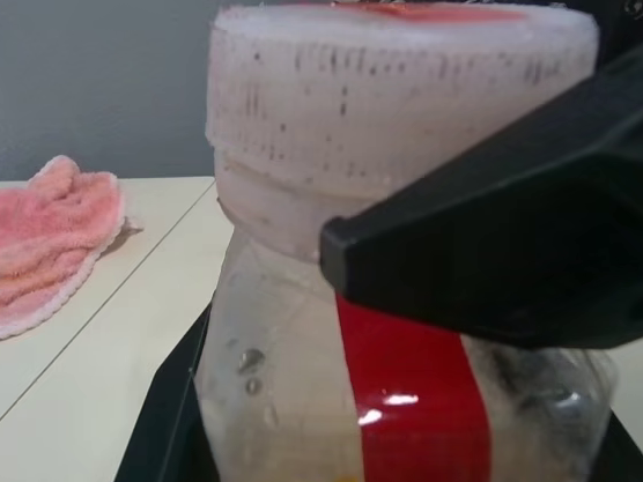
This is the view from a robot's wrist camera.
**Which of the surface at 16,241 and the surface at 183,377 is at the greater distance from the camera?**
The surface at 16,241 is further.

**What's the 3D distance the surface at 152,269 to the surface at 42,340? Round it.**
It comes to 10 centimetres.

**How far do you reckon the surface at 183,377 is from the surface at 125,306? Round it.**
Somewhere around 29 centimetres.

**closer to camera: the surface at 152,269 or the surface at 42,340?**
The surface at 42,340 sits closer.

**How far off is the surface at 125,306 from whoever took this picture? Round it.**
It's roughly 33 centimetres from the lens.

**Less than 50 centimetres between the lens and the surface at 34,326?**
yes

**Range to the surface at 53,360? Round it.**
Close to 28 centimetres.

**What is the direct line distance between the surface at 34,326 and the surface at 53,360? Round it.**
Approximately 5 centimetres.

